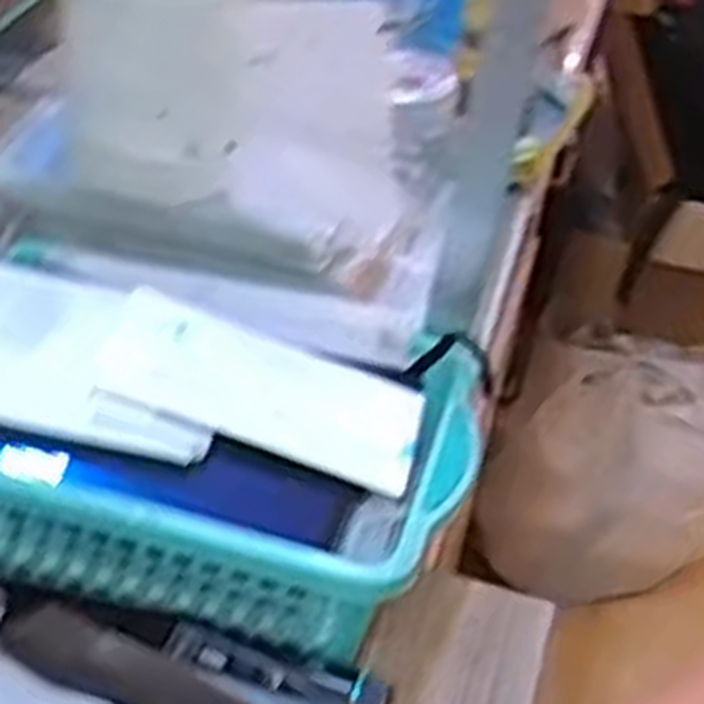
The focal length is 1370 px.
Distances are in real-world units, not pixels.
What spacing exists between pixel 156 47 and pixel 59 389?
0.498 feet

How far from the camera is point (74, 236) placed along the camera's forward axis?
2.027ft

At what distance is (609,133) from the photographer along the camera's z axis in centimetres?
163.8

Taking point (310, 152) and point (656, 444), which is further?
point (656, 444)

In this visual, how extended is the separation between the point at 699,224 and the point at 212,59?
99.2 centimetres

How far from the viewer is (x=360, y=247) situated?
1.990 ft

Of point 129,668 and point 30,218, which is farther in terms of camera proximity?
point 30,218

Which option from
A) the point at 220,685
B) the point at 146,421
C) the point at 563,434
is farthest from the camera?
the point at 563,434

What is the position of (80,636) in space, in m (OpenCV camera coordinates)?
(-0.094, 0.099, 0.468)

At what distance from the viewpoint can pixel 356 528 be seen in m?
0.52

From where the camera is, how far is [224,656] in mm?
469

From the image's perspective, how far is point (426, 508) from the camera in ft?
1.67

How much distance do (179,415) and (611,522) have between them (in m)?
1.05

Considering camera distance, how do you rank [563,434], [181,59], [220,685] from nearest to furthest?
[220,685]
[181,59]
[563,434]

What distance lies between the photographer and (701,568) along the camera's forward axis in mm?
1602

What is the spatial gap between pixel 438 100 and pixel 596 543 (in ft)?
2.69

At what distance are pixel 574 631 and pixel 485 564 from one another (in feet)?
0.41

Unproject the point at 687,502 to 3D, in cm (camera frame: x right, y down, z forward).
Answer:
(36.3, 16.4, 150.2)

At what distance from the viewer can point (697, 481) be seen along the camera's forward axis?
4.856ft

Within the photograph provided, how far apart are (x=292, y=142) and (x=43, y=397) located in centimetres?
15.2

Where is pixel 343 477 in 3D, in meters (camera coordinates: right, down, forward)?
(-0.003, 0.048, 0.522)

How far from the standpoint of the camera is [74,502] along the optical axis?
0.48 meters
